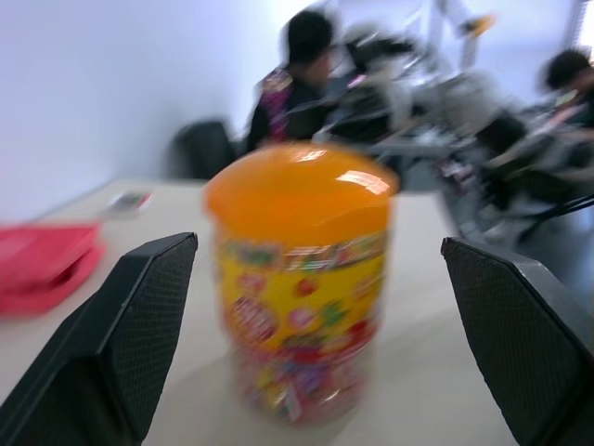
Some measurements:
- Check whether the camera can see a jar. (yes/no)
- yes
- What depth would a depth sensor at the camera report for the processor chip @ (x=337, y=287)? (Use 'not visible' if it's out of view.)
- not visible
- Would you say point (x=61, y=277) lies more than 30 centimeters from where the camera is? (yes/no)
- yes
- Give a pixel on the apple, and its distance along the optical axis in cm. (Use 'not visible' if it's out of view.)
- not visible
